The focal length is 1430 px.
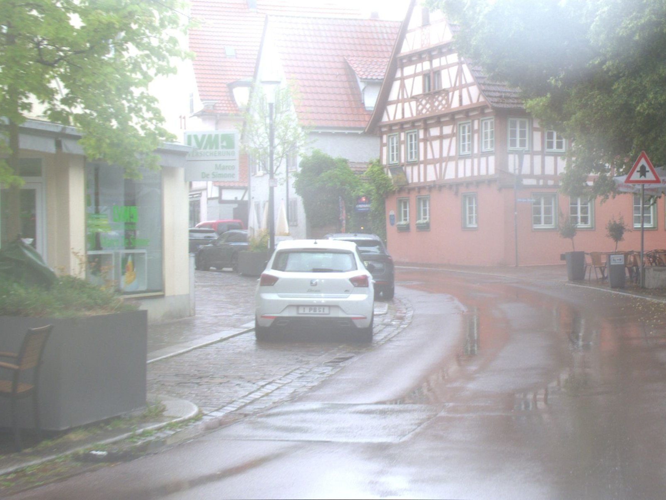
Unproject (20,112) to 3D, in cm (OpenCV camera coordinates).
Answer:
(-237, -103, 1079)

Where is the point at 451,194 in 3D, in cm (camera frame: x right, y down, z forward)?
(436, -201, 5257)

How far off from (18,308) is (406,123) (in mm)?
45307

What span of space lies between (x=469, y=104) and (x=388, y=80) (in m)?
15.0

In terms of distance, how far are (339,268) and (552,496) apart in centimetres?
1204

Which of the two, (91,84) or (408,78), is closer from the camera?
(91,84)

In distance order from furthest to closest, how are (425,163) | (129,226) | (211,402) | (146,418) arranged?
(425,163) → (129,226) → (211,402) → (146,418)

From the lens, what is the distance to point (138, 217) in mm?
22443

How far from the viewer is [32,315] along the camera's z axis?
35.6ft

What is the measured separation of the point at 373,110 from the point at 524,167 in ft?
56.4

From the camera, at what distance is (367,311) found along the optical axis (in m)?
20.0

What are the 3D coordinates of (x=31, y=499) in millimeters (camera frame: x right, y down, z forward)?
(-1777, 1461, 8424)

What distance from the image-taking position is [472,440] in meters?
10.5

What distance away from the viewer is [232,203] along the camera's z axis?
245 feet

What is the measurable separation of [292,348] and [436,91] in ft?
112

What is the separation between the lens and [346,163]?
202ft

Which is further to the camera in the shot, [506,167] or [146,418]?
[506,167]

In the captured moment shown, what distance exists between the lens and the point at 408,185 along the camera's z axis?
5535 cm

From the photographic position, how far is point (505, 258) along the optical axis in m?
49.1

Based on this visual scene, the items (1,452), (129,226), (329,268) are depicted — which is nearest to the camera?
(1,452)

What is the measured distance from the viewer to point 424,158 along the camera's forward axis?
54281mm

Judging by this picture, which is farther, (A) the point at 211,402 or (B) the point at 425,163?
(B) the point at 425,163

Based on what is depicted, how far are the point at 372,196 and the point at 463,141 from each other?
823cm
